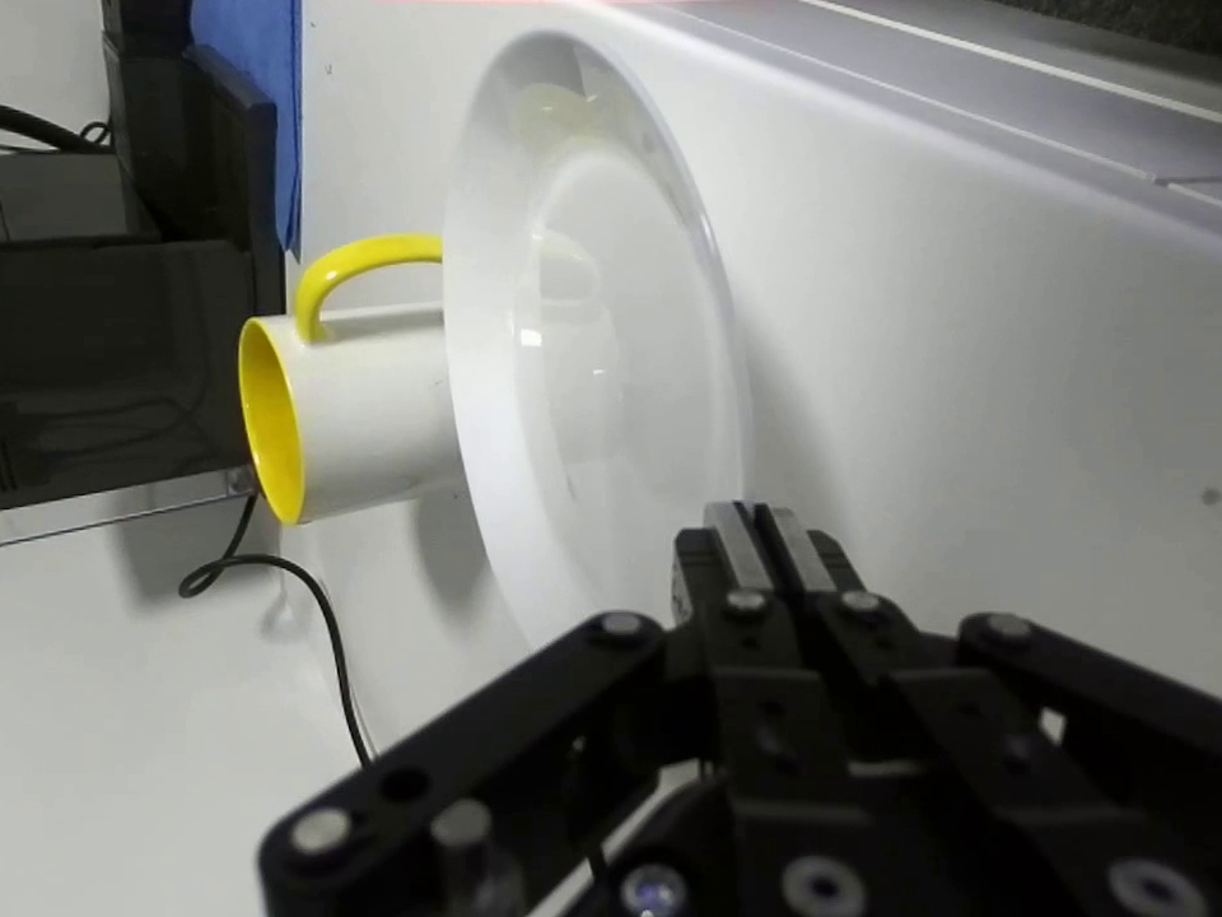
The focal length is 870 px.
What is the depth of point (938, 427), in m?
0.204
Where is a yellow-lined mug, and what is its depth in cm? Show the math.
Position in the image: (346, 392)
Edge pixels: (334, 250), (357, 508)
Size in the image = √((357 - 334)² + (508 - 250)²) = 259 px
True size ≈ 9.4 cm
Distance = focal length · true size / size in the image = 870 · 9.4 / 259 = 31.6 cm
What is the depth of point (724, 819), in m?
0.082
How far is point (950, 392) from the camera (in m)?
0.200
